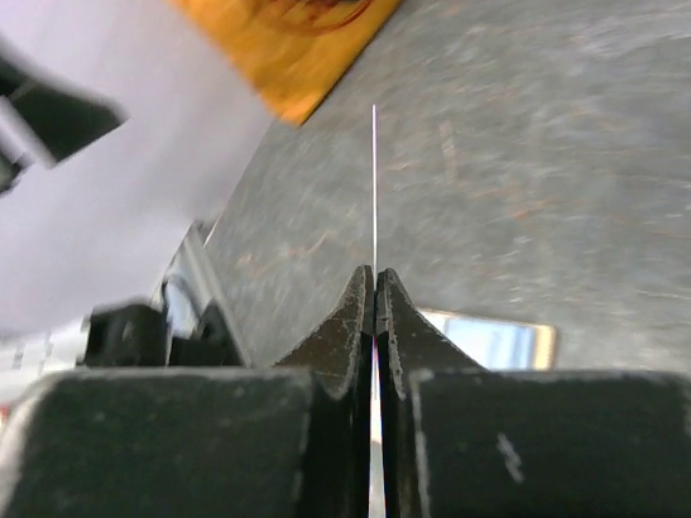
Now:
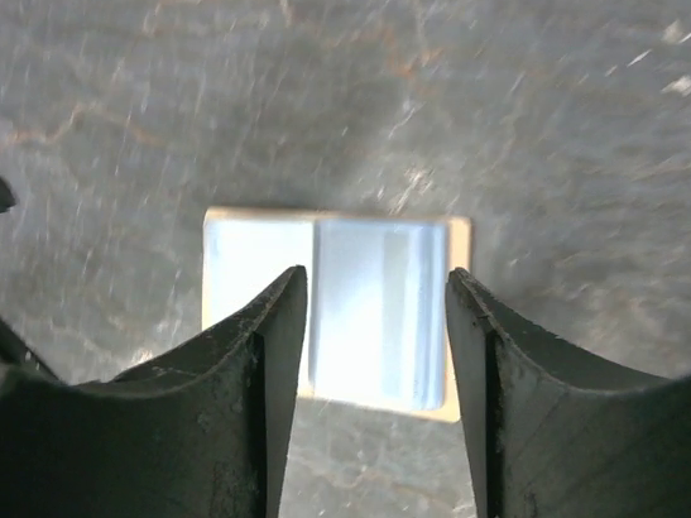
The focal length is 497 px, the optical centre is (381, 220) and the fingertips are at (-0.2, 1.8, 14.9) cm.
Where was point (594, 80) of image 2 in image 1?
[660, 224]
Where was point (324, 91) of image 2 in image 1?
[467, 228]
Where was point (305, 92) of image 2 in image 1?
[455, 228]
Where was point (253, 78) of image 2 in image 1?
[425, 218]
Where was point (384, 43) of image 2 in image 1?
[508, 195]
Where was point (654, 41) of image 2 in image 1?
out of view
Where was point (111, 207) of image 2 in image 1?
[329, 300]
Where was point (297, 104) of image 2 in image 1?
[449, 236]
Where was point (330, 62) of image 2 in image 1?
[473, 208]
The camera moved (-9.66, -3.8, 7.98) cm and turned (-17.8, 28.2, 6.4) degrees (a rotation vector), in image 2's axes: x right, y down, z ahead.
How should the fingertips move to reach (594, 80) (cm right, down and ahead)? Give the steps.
Match in image 1: (660, 224)
Lens distortion: small
With the camera's turn undone = (660, 224) rotated by (17.8, -28.2, -6.4) degrees = (386, 56)
Shift in x = 386 − 594 = -208 px
Pixels from centre = 386 − 381 = 5 px
Depth = (focal length × move right − pixels from centre × move ahead) ÷ shift = (497 × (-9.66) − 5 × 7.98) ÷ (-208) = (-4801.02 − 39.9) ÷ (-208) = -4840.92 ÷ (-208) = 23.3 cm
Right of the camera = (x − centre x) × depth ÷ focal length = (594 − 381) × 23.3 ÷ 497 = 10.0 cm
Down from the camera = (y − centre y) × depth ÷ focal length = (80 − 220) × 23.3 ÷ 497 = -6.6 cm
From the fingertips = (right, down, depth) − fingertips = (10.0, -6.6, 23.3) − (-0.2, 1.8, 14.9) = (10.2, -8.4, 8.4) cm
Would closing now pinch that exact spot? no
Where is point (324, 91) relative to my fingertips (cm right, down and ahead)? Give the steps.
Match in image 1: (467, 228)
Lens distortion: small
With the camera's turn undone = (467, 228) rotated by (17.8, -28.2, -6.4) degrees = (203, 67)
Shift in x = 203 − 324 = -121 px
Pixels from centre = 203 − 381 = -178 px
Depth = (focal length × move right − pixels from centre × move ahead) ÷ shift = (497 × (-9.66) − (-178) × 7.98) ÷ (-121) = (-4801.02 − (-1420.44)) ÷ (-121) = -3380.58 ÷ (-121) = 27.9 cm
Right of the camera = (x − centre x) × depth ÷ focal length = (324 − 381) × 27.9 ÷ 497 = -3.2 cm
Down from the camera = (y − centre y) × depth ÷ focal length = (91 − 220) × 27.9 ÷ 497 = -7.2 cm
From the fingertips = (right, down, depth) − fingertips = (-3.2, -7.2, 27.9) − (-0.2, 1.8, 14.9) = (-3.0, -9.0, 13.0) cm
Would closing now pinch that exact spot? no
